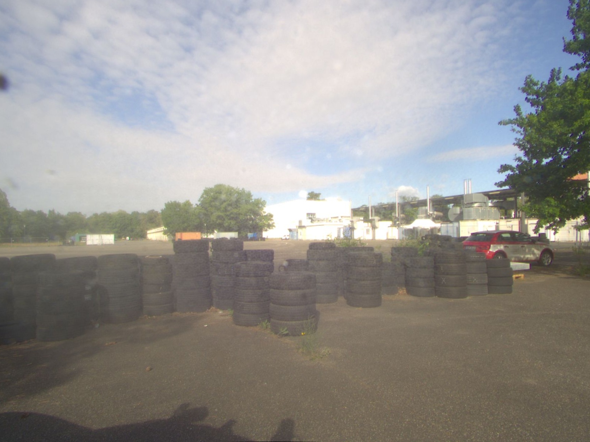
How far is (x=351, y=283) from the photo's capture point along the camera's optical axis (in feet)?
23.4

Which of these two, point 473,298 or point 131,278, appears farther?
point 473,298

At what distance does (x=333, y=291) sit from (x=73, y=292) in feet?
15.3

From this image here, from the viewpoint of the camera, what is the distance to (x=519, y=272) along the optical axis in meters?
11.9

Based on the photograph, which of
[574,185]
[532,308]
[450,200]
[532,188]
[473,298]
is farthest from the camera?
[450,200]

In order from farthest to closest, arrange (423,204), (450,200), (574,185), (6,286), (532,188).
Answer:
(423,204) > (450,200) > (574,185) > (532,188) > (6,286)

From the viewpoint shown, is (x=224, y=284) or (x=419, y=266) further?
(x=419, y=266)

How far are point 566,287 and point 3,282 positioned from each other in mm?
12625

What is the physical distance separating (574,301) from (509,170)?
5881 millimetres

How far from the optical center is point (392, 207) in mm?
78527

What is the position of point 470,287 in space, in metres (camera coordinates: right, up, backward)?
(4.05, -1.48, -8.60)

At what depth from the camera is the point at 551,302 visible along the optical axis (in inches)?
304

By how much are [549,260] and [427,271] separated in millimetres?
9907

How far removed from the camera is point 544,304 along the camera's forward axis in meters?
7.53

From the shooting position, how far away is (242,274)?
553cm

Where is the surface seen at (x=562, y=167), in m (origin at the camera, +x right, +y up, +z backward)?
(9.01, 1.75, -12.85)

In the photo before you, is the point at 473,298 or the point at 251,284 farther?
the point at 473,298

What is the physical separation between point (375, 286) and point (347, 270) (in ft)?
2.44

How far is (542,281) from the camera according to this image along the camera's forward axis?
11266 millimetres

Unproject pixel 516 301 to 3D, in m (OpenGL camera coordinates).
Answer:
(4.62, -1.63, -7.84)

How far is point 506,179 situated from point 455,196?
4999 cm

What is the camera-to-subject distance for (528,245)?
14886mm

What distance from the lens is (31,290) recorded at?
5.40 metres
